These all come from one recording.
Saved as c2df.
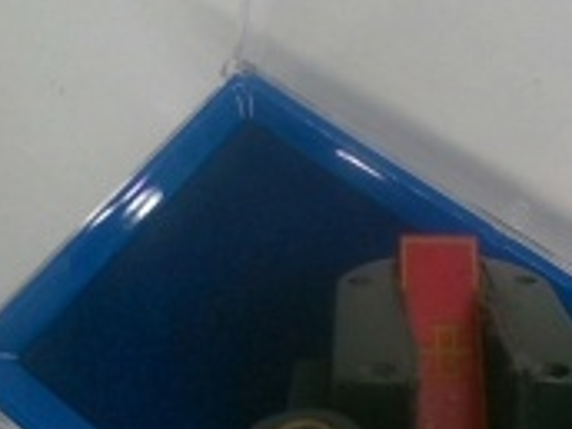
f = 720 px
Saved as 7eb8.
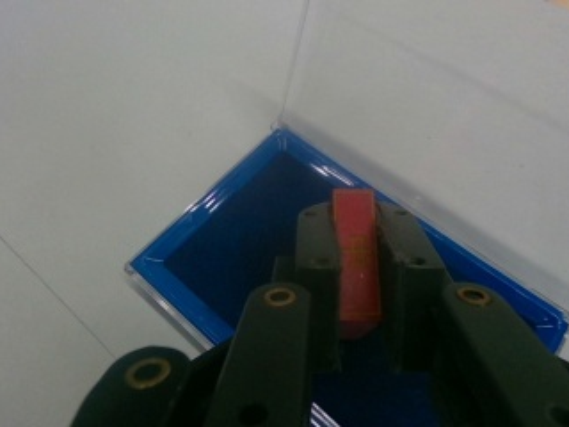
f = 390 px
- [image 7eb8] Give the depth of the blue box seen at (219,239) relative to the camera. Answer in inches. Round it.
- 6 inches
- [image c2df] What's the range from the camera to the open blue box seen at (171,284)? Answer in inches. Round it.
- 5 inches
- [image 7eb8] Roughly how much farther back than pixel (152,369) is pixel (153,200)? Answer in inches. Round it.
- 4 inches
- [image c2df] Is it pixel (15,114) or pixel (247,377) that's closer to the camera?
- pixel (247,377)
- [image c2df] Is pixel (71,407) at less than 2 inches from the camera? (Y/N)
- N
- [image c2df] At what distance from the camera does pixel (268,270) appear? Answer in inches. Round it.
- 5 inches
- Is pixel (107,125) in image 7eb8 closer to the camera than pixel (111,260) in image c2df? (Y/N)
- N
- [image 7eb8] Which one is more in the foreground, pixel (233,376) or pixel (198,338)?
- pixel (233,376)
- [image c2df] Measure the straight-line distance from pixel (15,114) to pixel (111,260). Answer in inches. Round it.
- 2 inches
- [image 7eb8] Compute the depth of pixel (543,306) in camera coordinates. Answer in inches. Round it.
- 5 inches
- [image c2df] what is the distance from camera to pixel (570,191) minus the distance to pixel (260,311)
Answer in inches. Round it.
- 1 inch
